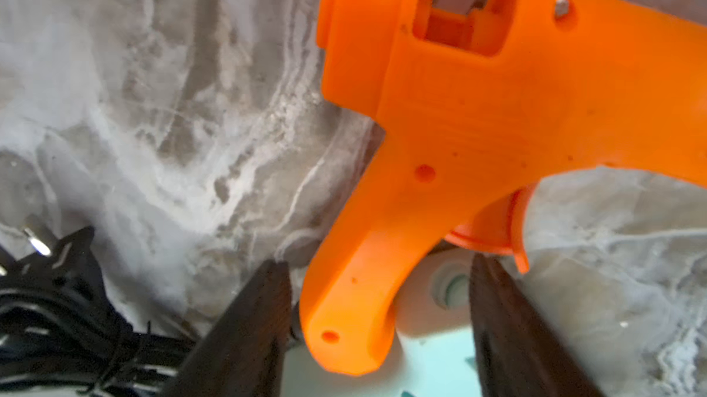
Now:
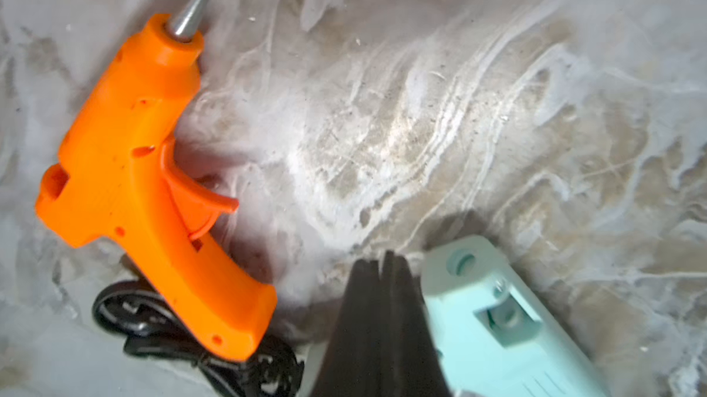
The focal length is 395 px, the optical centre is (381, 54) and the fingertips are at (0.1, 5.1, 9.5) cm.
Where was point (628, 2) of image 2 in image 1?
out of view
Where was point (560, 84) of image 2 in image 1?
out of view
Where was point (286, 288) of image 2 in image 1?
[153, 282]
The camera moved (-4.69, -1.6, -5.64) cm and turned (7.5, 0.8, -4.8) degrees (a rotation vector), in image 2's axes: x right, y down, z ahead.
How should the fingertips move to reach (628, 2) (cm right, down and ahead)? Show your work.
Same point in image 1: out of view, so can't triangulate
Depth by eye ~ 13.2 cm
Right of the camera = (x - centre x) * depth / focal length = (628 - 381) * 13.2 / 395 = 8.3 cm
Down from the camera = (y - centre y) * depth / focal length = (2 - 54) * 13.2 / 395 = -1.7 cm
From the fingertips = (right, down, depth) - fingertips = (8.3, -1.7, 13.2) - (0.1, 5.1, 9.5) = (8.2, -6.8, 3.7) cm
Between the fingers? no
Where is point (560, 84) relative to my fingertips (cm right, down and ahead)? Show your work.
Same point in image 1: out of view, so can't triangulate
Depth by eye ~ 14.3 cm
Right of the camera = (x - centre x) * depth / focal length = (560 - 381) * 14.3 / 395 = 6.5 cm
Down from the camera = (y - centre y) * depth / focal length = (84 - 54) * 14.3 / 395 = 1.1 cm
From the fingertips = (right, down, depth) - fingertips = (6.5, 1.1, 14.3) - (0.1, 5.1, 9.5) = (6.4, -4.0, 4.8) cm
Between the fingers? no
